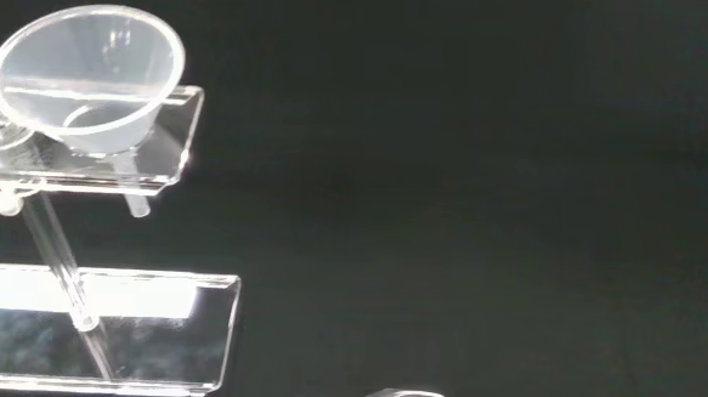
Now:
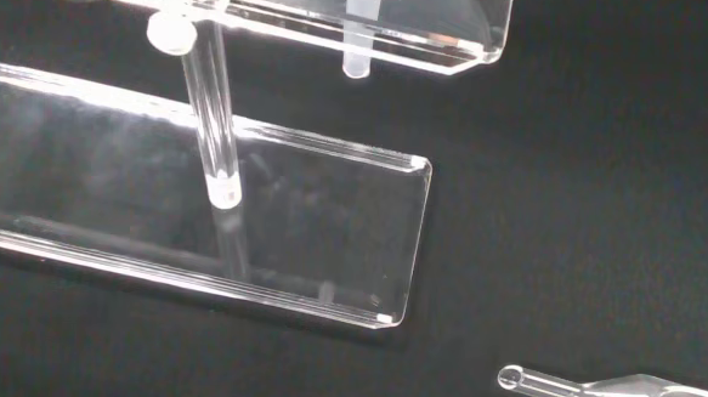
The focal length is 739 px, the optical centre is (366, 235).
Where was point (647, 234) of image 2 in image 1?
[397, 301]
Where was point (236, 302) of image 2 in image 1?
[97, 395]
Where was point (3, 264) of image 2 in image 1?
out of view
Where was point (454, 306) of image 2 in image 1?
[260, 370]
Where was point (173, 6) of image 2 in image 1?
[10, 185]
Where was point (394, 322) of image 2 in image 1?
[214, 386]
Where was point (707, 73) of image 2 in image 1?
[434, 191]
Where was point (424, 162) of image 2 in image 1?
[235, 278]
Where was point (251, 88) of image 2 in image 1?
[106, 248]
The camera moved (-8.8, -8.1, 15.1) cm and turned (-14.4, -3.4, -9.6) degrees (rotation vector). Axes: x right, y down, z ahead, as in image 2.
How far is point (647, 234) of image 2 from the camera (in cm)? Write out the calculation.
In image 1: (397, 301)
Lens distortion: small
Without the rotation = (397, 301) rotated by (14.4, 3.4, 9.6) degrees = (446, 123)
Shift in x = 446 - 647 = -201 px
Pixels from centre = 446 - 366 = 80 px
Depth = (focal length * move right - pixels from centre * move ahead) / shift = (739 * (-8.8) - 80 * 15.1) / (-201) = (-6503.2 - 1208) / (-201) = -7711.2 / (-201) = 38.4 cm
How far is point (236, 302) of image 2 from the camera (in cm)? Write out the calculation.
In image 1: (97, 395)
Lens distortion: small
Without the rotation = (97, 395) rotated by (14.4, 3.4, 9.6) degrees = (142, 165)
Shift in y = 165 - 302 = -137 px
Pixels from centre = 165 - 235 = -70 px
Depth = (focal length * move down - pixels from centre * move ahead) / shift = (739 * (-8.1) - (-70) * 15.1) / (-137) = (-5985.9 - (-1057)) / (-137) = -4928.9 / (-137) = 36.0 cm
